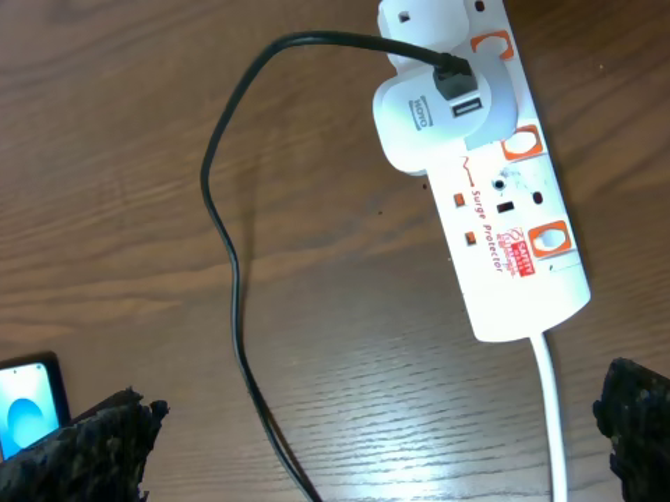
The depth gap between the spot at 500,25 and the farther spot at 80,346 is 13.5 centimeters.
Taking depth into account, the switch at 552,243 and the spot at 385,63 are 14.8 centimeters apart.
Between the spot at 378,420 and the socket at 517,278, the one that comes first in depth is the socket at 517,278.
